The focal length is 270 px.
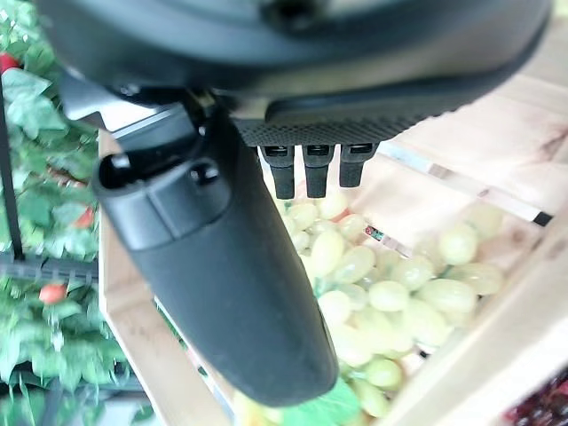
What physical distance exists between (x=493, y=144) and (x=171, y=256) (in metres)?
0.251

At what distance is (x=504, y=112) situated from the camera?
0.205 m

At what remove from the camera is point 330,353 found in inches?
3.72

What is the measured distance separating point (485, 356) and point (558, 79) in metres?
0.205

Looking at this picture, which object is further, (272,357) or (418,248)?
(418,248)

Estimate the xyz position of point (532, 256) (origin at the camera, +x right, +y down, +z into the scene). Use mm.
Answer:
(189, 27, 199)

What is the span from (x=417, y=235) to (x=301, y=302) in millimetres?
206

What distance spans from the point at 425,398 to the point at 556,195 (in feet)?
0.598

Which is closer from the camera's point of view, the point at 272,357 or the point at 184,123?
the point at 184,123

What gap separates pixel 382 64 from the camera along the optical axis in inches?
1.84

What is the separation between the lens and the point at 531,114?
19.7 centimetres

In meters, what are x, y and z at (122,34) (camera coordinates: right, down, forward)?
(-0.025, -0.029, 0.043)

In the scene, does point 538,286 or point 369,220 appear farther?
point 369,220

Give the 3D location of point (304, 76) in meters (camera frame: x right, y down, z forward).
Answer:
(0.004, -0.026, 0.049)

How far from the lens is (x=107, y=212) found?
2.23 inches

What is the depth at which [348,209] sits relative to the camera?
28.5cm

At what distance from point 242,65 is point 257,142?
0.120 ft

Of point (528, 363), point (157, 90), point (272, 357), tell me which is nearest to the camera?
point (157, 90)

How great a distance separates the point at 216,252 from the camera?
61 mm

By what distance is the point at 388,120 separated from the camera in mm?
64

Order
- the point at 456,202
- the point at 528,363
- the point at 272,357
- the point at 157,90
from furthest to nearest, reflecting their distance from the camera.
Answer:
the point at 456,202
the point at 528,363
the point at 272,357
the point at 157,90

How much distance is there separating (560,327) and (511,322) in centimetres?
5.1

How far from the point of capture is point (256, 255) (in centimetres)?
6.5
